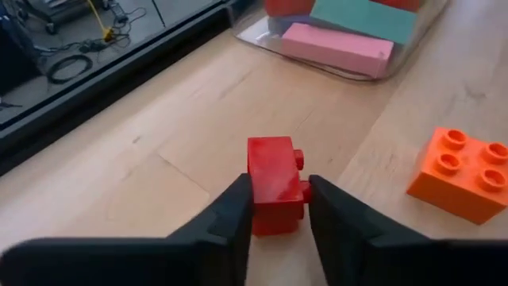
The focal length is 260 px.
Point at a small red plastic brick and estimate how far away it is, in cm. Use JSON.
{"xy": [272, 182], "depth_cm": 10.1}
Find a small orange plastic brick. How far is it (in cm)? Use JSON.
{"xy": [462, 171], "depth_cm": 11.1}
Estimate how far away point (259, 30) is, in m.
0.222
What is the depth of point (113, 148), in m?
0.159
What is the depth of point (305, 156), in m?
0.144
